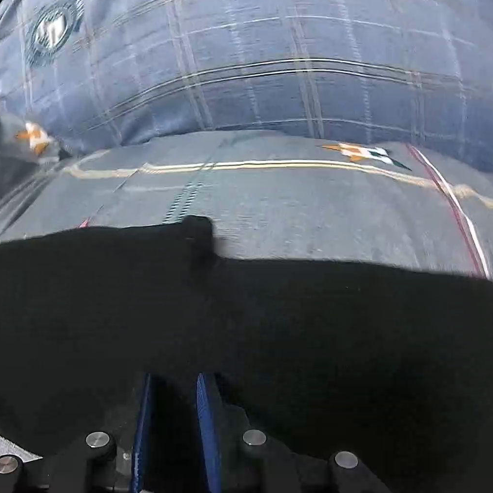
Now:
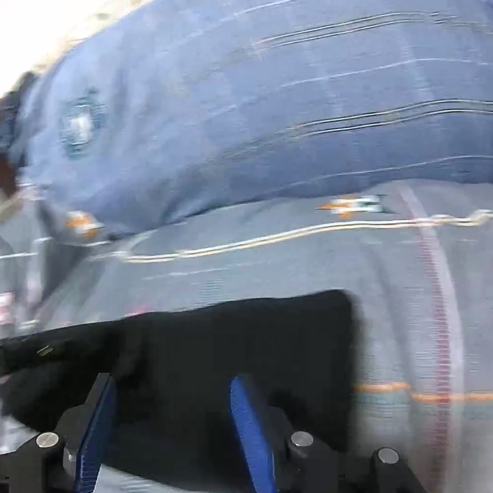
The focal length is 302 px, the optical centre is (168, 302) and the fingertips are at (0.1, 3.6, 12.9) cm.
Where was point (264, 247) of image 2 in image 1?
[250, 171]
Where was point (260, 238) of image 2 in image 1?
[245, 162]
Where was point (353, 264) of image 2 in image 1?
[372, 209]
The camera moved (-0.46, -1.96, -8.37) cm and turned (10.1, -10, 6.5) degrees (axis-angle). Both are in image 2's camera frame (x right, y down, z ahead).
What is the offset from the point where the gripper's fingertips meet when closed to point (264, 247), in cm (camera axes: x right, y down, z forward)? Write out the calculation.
Same point in image 1: (250, 171)
Lens distortion: too large to triangulate
Estimated depth ~ 32.8 cm
Right of the camera ~ 10.9 cm
Down from the camera ~ -6.3 cm
Offset = (right, down, depth) - fingertips = (10.9, -6.3, 32.8) - (0.1, 3.6, 12.9) = (10.8, -9.9, 19.9) cm
Is that point where the fingertips would close? no
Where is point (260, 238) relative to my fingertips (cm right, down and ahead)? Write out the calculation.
Same point in image 1: (245, 162)
Lens distortion: too large to triangulate
Estimated depth ~ 34.6 cm
Right of the camera ~ 11.0 cm
Down from the camera ~ -7.7 cm
Offset = (right, down, depth) - fingertips = (11.0, -7.7, 34.6) - (0.1, 3.6, 12.9) = (10.9, -11.3, 21.7) cm
Is that point where the fingertips would close? no
